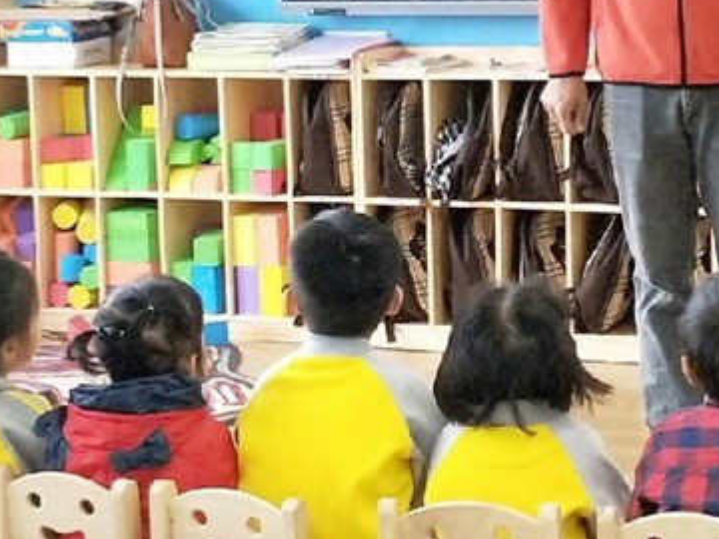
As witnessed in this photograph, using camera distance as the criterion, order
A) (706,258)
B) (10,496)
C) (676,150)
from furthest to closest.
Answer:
(706,258)
(676,150)
(10,496)

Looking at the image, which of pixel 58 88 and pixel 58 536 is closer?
pixel 58 536

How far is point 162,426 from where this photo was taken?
2534 millimetres

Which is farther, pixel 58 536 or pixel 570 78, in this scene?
pixel 570 78

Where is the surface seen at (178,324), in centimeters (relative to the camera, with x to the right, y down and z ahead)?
(-22, 7, 261)

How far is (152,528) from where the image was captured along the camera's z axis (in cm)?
232

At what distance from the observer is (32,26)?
17.8 ft

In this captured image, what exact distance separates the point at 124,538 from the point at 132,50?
126 inches

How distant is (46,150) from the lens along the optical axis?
5.54m

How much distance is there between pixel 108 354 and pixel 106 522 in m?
0.29

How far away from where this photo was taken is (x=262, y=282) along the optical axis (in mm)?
5329

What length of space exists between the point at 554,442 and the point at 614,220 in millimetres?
2580

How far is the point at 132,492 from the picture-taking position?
2.34m

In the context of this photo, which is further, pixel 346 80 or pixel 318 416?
pixel 346 80

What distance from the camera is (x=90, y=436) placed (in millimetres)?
2546

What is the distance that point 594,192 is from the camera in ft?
16.0

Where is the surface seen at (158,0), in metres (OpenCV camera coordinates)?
(-0.51, -0.68, 5.32)

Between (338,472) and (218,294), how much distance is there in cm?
292

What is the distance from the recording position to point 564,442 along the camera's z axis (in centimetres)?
243

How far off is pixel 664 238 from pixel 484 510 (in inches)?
47.0

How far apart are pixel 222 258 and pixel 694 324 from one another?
3.12 metres

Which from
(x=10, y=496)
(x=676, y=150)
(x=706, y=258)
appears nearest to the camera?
(x=10, y=496)

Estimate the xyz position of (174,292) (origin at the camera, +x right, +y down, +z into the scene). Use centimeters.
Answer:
(-23, 3, 263)
